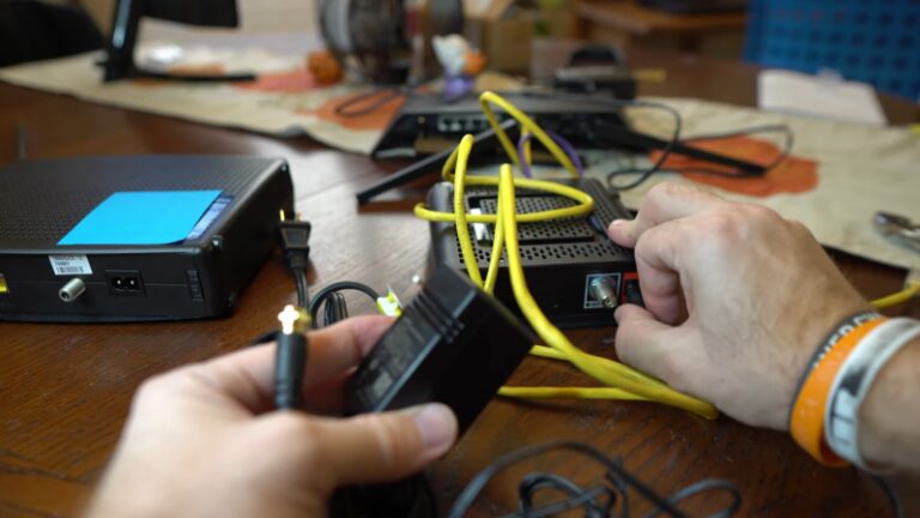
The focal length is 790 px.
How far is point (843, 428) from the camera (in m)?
0.355
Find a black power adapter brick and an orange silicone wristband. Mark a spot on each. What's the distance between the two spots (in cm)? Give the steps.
Black power adapter brick: pixel (441, 353), depth ≈ 35.4 cm
Orange silicone wristband: pixel (821, 393), depth ≈ 36.2 cm
Difference across the image ≈ 17.5 cm
Depth difference = 36.2 - 35.4 = 0.8 cm
Straight-line distance = √(difference across the image² + depth difference²) = √(17.5² + 0.8²) = 17.5 cm
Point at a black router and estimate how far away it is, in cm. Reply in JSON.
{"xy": [550, 253], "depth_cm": 47.3}
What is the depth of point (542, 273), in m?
0.459
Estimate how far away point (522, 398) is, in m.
0.426
